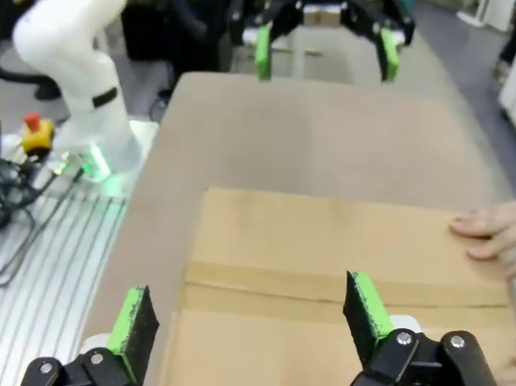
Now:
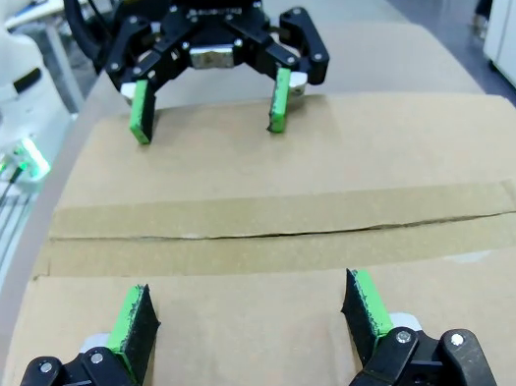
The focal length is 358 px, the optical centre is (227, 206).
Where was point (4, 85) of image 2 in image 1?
[83, 98]
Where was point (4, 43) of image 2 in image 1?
[90, 61]
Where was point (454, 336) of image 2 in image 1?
on the gripper
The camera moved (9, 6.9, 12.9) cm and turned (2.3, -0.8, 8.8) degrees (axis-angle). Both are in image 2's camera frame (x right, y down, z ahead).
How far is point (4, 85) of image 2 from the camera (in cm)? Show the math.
Match in image 1: (83, 98)
Lens distortion: too large to triangulate
Estimated depth ≈ 51.0 cm
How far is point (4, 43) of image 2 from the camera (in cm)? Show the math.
Match in image 1: (90, 61)
Lens distortion: too large to triangulate
Estimated depth ≈ 45.7 cm
